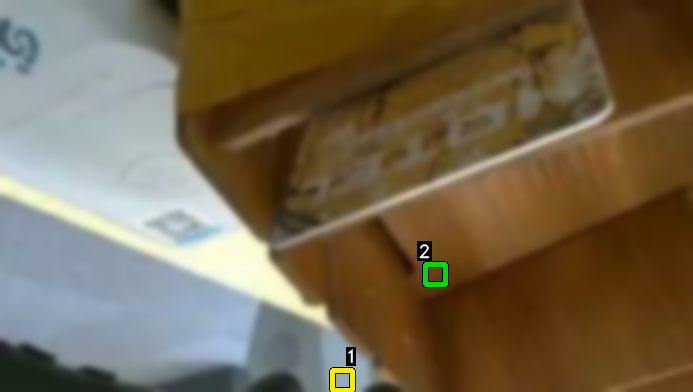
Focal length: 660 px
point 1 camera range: 1233 millimeters.
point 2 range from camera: 225 millimeters.
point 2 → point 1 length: 1061 millimeters.
